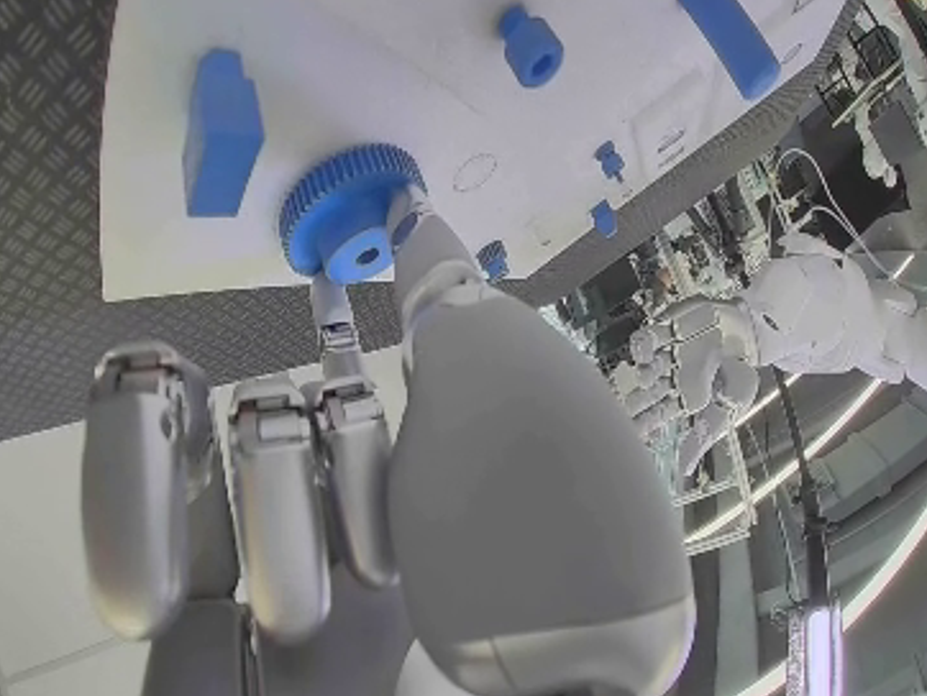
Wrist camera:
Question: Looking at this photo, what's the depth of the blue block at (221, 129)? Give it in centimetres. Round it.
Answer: 5 cm.

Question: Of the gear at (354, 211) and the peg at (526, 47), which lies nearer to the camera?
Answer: The peg.

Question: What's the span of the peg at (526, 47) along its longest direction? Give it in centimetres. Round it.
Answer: 2 cm.

